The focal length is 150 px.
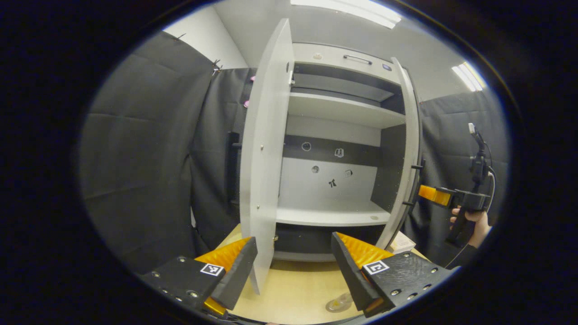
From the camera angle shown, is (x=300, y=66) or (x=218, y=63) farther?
(x=218, y=63)

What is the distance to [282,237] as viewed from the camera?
24.71 inches

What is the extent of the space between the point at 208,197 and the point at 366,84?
114.3cm

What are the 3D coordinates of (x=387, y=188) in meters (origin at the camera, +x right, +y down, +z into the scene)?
(0.460, 0.122, 0.552)

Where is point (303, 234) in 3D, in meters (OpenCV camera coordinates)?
(0.076, 0.405, 0.664)

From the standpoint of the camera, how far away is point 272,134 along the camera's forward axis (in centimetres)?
25.7

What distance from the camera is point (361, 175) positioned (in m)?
0.693

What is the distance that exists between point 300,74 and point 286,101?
27.1 cm

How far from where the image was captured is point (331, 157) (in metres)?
0.702

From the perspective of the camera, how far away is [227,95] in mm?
843

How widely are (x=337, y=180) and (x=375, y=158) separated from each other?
0.252 meters

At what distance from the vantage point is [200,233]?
33.62 inches

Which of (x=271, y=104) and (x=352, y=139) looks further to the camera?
(x=352, y=139)

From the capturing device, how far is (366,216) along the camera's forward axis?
491 millimetres

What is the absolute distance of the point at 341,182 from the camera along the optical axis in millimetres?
707

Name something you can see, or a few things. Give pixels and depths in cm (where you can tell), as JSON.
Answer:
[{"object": "wooden table", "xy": [293, 289]}, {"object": "small pale box", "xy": [402, 243]}, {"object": "white cabinet", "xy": [334, 117], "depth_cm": 62.0}]

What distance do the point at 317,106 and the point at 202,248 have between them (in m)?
1.280

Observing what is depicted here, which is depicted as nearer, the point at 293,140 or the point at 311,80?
the point at 311,80
